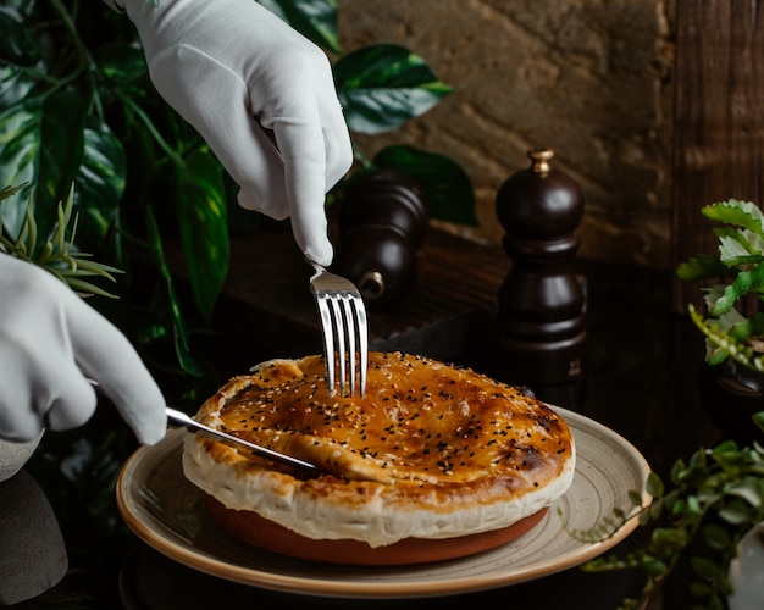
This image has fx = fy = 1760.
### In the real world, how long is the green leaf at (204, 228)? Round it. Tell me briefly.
That's around 11 centimetres.

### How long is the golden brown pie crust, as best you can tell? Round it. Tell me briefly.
Looks like 18 centimetres.

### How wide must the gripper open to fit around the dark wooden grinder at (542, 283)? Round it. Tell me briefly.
Around 5 centimetres across.

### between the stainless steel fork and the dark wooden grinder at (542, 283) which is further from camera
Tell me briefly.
I think the dark wooden grinder.

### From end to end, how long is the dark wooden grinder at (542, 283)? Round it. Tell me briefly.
Roughly 16 centimetres.

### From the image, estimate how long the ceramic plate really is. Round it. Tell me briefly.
Around 23 centimetres long.

